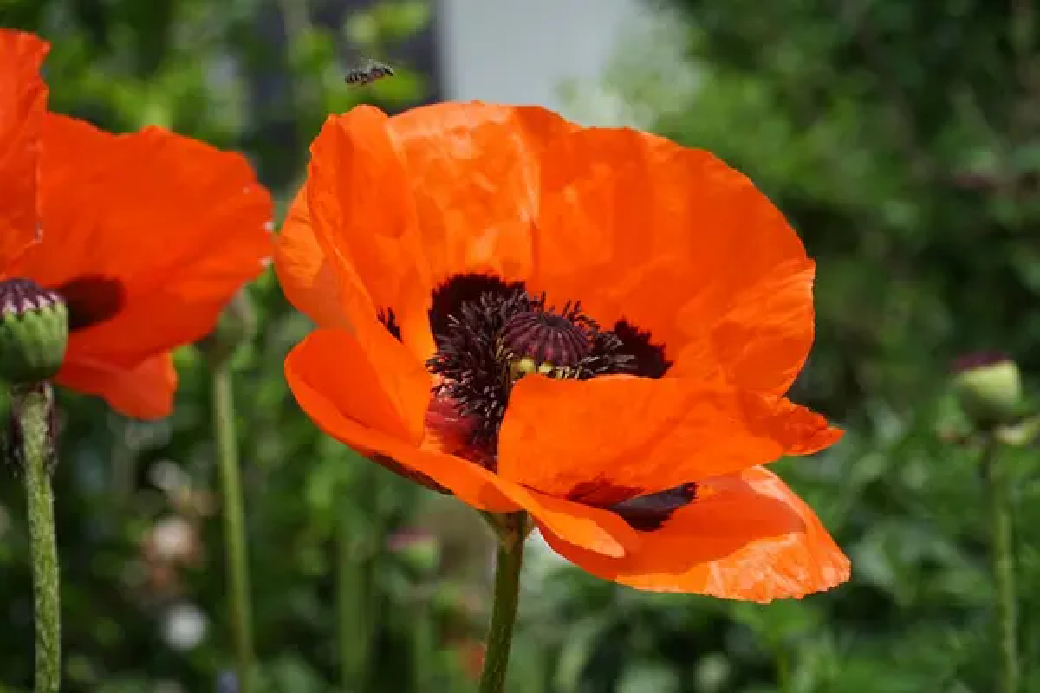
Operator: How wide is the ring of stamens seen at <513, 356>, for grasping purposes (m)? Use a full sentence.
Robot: The estimated width of the ring of stamens seen at <513, 356> is 0.04m.
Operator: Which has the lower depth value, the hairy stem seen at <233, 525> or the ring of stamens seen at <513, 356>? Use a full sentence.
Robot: The nearer to the camera, of the hairy stem seen at <233, 525> and the ring of stamens seen at <513, 356>, is the ring of stamens.
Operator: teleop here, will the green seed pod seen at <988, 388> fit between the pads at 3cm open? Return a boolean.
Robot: True
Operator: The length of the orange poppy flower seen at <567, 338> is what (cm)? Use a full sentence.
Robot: The maximum extent of the orange poppy flower seen at <567, 338> is roughly 13cm.
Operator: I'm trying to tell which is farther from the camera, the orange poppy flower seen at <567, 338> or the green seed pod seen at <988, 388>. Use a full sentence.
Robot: Measured from the camera, the farther of the orange poppy flower seen at <567, 338> and the green seed pod seen at <988, 388> is the green seed pod.
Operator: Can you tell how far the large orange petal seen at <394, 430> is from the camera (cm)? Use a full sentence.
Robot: The estimated depth of the large orange petal seen at <394, 430> from the camera is 33cm.
